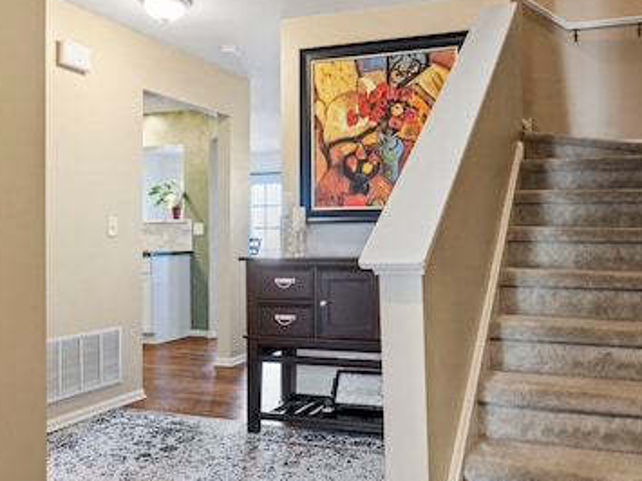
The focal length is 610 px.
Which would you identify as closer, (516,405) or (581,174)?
(516,405)

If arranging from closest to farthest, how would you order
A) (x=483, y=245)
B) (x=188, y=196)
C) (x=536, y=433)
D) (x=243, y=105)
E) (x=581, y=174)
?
(x=536, y=433) < (x=483, y=245) < (x=581, y=174) < (x=243, y=105) < (x=188, y=196)

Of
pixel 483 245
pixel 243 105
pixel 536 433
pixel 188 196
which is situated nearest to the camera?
pixel 536 433

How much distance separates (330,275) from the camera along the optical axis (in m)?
3.32

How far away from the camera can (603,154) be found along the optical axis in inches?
130

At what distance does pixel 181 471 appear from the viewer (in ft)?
9.68

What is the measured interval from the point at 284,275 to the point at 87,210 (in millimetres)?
1419

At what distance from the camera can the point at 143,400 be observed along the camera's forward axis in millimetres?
4304

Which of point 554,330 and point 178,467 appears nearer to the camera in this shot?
point 554,330

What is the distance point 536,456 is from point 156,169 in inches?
286

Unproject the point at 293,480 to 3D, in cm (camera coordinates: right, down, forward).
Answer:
(-11, 108, 278)

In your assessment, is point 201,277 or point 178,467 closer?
point 178,467

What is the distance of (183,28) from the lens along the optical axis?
4214mm

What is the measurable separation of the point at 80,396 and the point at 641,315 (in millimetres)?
3224

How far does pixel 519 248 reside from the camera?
2653 mm

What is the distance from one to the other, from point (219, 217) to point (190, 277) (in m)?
1.67

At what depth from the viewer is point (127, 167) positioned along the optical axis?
4.27 metres

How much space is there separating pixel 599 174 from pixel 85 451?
299cm

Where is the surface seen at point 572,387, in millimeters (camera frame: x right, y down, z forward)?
(853, 501, 1977)

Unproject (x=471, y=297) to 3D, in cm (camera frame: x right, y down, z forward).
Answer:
(53, 20, 209)

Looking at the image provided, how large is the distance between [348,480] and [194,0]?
2807 mm

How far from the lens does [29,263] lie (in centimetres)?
195

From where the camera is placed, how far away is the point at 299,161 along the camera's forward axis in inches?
156
